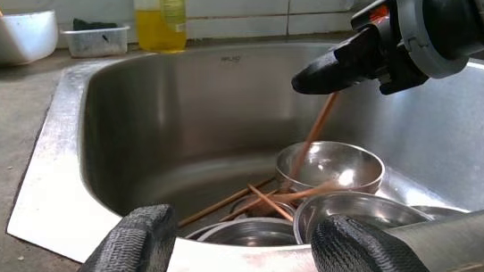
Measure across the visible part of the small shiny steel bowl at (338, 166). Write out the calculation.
True span ≈ 14.3 cm
Endpoints: (277, 164), (384, 168)
Apparent span = √((384 − 277)² + (168 − 164)²) = 107 px
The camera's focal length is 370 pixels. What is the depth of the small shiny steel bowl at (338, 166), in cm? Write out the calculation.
Distance from the camera = focal length × true span / apparent span = 370 × 14.3 / 107 = 49.4 cm
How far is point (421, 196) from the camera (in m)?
0.494
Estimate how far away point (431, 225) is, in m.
0.143
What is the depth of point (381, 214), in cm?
37.9
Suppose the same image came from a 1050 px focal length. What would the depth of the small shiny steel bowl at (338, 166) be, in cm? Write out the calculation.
Distance from the camera = focal length × true span / apparent span = 1050 × 14.3 / 107 = 140.3 cm
